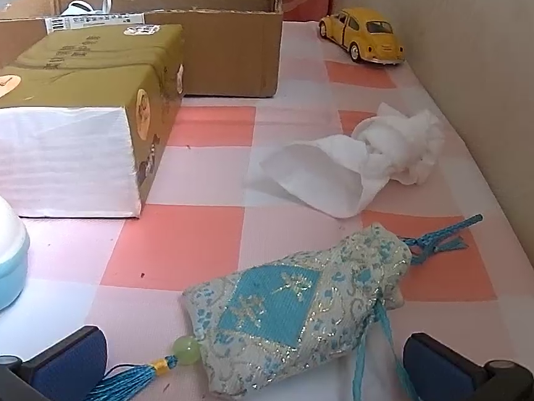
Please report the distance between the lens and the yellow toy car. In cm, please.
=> ~38cm.
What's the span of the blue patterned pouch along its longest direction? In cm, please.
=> ~7cm.
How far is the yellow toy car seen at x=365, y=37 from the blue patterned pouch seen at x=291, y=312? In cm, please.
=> ~33cm.
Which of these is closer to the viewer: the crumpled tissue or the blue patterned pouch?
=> The blue patterned pouch.
